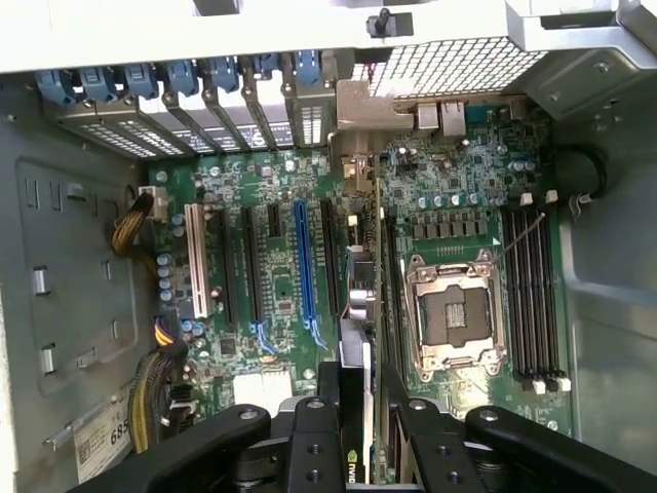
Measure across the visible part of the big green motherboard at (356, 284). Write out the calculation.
Actual size ~ 31.7 cm
Edges: (161, 302), (560, 267)
Size in the image = sqrt((560 - 161)**2 + (302 - 267)**2) = 401 px
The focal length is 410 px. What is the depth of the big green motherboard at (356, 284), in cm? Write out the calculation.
Depth = focal length * actual size / size in the image = 410 * 31.7 / 401 = 32.4 cm
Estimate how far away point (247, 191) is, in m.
0.314
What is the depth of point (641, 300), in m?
0.250
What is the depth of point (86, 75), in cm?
18.7
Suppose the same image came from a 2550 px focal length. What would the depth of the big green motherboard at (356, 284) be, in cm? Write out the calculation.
Depth = focal length * actual size / size in the image = 2550 * 31.7 / 401 = 201.6 cm
